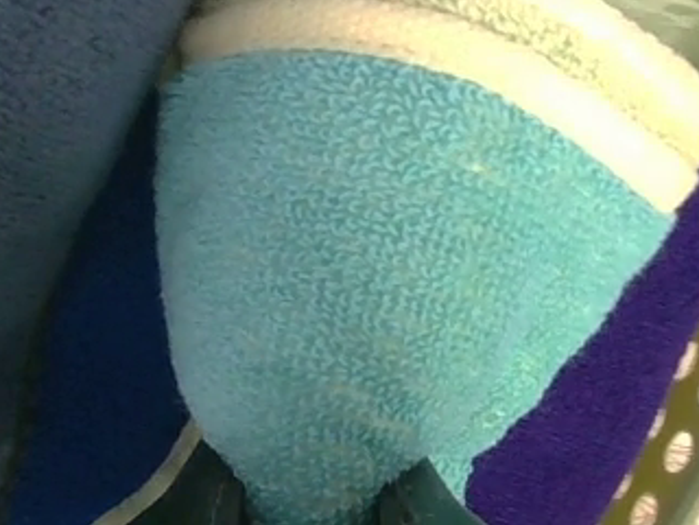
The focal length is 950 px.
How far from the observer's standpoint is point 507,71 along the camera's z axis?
0.352 ft

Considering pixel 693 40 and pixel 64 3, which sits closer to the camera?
pixel 64 3

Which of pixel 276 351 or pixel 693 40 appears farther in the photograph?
pixel 693 40

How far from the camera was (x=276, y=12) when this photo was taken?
10.7 cm

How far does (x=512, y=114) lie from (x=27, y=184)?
55 mm

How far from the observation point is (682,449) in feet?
0.597

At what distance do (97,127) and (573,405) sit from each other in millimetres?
101

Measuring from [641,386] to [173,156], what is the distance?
0.102 meters

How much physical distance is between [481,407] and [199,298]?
0.119ft

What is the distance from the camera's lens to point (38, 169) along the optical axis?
0.348ft

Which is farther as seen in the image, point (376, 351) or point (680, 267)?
point (680, 267)

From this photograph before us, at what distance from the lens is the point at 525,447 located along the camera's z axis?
0.169 m

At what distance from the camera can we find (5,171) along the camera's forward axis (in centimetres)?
10.4

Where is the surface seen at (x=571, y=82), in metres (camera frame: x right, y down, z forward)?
(0.025, -0.020, 0.110)

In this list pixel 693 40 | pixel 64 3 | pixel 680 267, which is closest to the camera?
pixel 64 3

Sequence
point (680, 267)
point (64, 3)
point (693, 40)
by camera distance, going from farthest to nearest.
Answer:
point (693, 40) > point (680, 267) > point (64, 3)

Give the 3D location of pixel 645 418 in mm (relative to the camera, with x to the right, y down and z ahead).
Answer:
(55, 29, 176)

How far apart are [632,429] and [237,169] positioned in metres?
0.103

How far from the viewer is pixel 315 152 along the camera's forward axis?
4.08 inches

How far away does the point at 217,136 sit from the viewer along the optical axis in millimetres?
109

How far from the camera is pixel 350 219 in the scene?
103mm

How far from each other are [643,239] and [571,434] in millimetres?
62

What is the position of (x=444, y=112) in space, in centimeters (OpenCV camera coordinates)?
(1.0, -1.6, 10.6)
